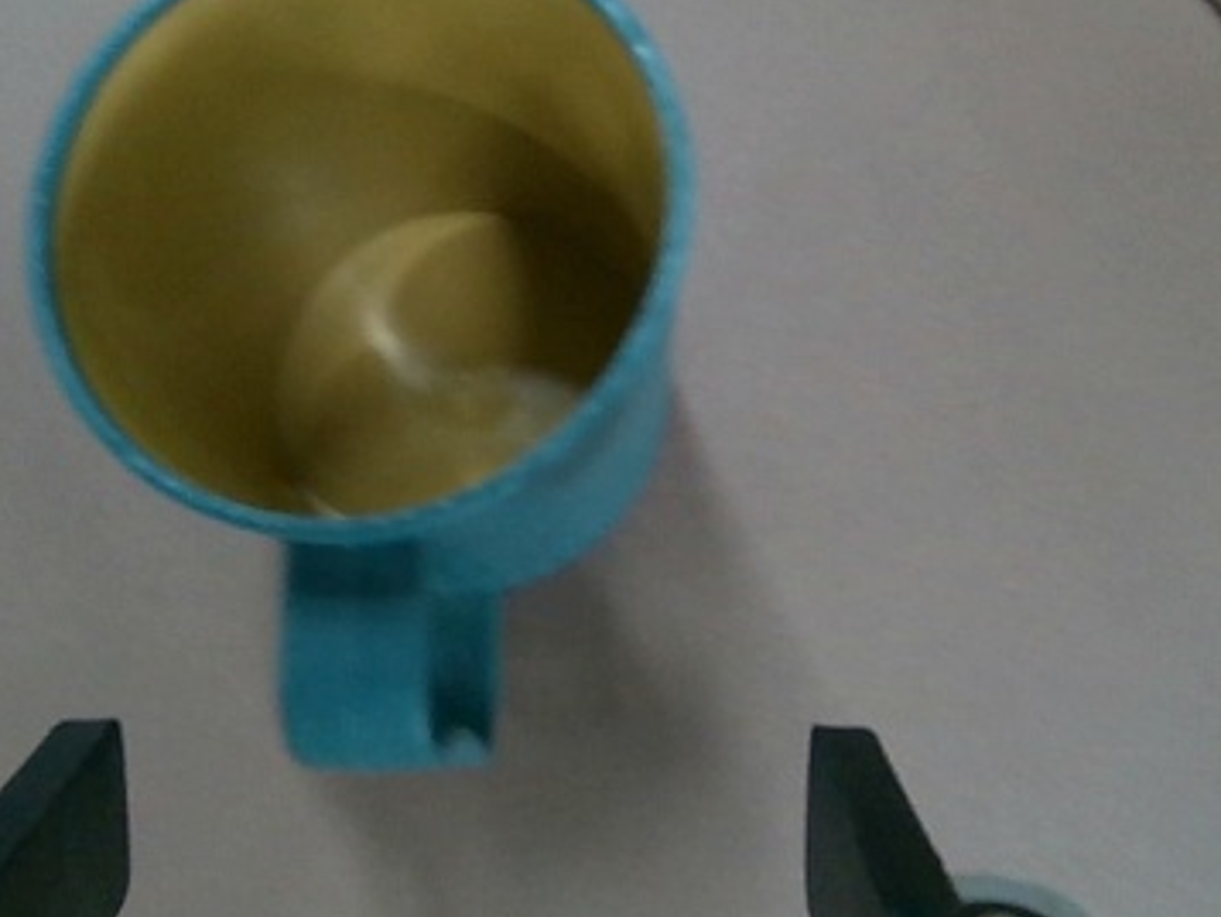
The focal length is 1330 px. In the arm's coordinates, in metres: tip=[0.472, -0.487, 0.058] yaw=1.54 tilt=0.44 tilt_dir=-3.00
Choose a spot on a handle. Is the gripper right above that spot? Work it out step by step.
Handle: pixel (388, 662)
Going straight down, the gripper lands at: (524, 810)
Error right in the image: about -0.008 m
Error up in the image: about 0.017 m
Image right, in the arm's axes = (cos(yaw), sin(yaw)) = (cos(1.54), sin(1.54)) = (0.031, 1.000)
Image up, in the arm's axes = (-sin(yaw), cos(yaw)) = (-1.000, 0.031)
Move = error right * image right + error up * image up = -0.008 * (0.031, 1.000) + 0.017 * (-1.000, 0.031) = (-0.017, -0.007) m
Goal = tip + move = (0.472, -0.487) + (-0.017, -0.007) = (0.455, -0.494) m
Length of the move = sqrt((-0.017)^2 + (-0.007)^2) = 0.018 m
Lined up (within 0.02 m)? 0.018 < 0.02, so yes
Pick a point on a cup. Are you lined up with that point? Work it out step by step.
Cup: pixel (357, 224)
Going straight down, the gripper lands at: (524, 810)
Error right in the image: about -0.029 m
Error up in the image: about 0.105 m
Image right, in the arm's axes = (cos(yaw), sin(yaw)) = (cos(1.54), sin(1.54)) = (0.031, 1.000)
Image up, in the arm's axes = (-sin(yaw), cos(yaw)) = (-1.000, 0.031)
Move = error right * image right + error up * image up = -0.029 * (0.031, 1.000) + 0.105 * (-1.000, 0.031) = (-0.106, -0.026) m
Goal = tip + move = (0.472, -0.487) + (-0.106, -0.026) = (0.366, -0.513) m
Length of the move = sqrt((-0.106)^2 + (-0.026)^2) = 0.109 m
Lined up (within 0.02 m)? 0.109 >= 0.02, so no
